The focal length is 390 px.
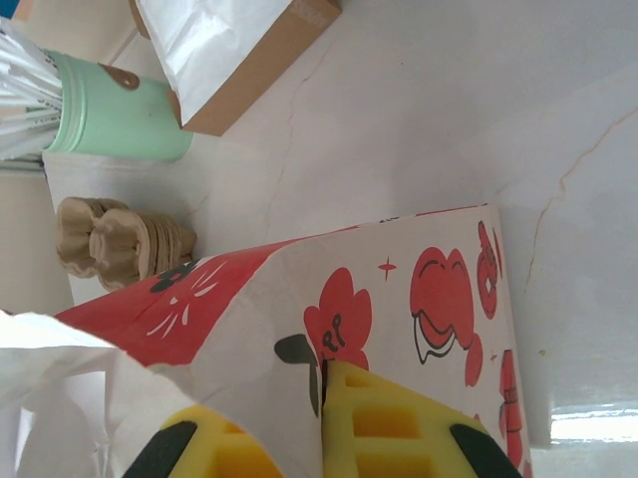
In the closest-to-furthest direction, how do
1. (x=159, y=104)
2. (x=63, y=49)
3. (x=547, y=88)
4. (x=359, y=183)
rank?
1. (x=547, y=88)
2. (x=359, y=183)
3. (x=159, y=104)
4. (x=63, y=49)

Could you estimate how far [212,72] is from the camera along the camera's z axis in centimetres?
41.0

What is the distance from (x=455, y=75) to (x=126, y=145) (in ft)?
1.215

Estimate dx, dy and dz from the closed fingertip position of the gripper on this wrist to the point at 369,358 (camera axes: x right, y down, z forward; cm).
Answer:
(1.3, 0.0, 1.7)

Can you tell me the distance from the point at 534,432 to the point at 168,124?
49.3cm

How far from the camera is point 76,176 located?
725mm

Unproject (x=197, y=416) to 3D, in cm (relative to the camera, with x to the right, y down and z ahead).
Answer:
(-2.0, 2.9, 6.4)

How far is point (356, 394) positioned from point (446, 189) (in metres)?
0.281

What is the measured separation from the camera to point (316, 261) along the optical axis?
9.8cm

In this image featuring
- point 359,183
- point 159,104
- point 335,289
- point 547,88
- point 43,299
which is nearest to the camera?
point 335,289

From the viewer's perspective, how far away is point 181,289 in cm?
9.2

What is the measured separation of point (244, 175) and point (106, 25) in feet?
1.176

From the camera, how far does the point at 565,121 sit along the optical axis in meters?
0.273

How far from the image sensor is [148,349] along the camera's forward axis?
0.069m

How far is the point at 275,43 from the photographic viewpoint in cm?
37.0

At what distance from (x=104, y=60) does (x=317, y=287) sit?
71.6 centimetres

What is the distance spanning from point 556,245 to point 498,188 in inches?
2.29

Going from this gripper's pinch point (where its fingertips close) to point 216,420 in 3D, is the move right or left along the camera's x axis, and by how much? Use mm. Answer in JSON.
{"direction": "left", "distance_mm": 18}

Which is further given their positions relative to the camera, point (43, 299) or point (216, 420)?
point (43, 299)

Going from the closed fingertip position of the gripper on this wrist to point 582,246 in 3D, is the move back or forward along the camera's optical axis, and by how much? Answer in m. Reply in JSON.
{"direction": "forward", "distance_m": 0.178}

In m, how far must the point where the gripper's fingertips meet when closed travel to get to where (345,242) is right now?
0.037

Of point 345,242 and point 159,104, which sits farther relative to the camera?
point 159,104

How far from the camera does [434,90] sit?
12.82 inches

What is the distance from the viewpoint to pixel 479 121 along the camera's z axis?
306 millimetres

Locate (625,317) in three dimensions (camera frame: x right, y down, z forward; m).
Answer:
(0.207, 0.053, 0.260)

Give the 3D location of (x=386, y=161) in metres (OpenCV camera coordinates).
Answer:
(0.063, -0.070, 0.355)

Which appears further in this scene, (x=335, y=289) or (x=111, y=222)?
(x=111, y=222)
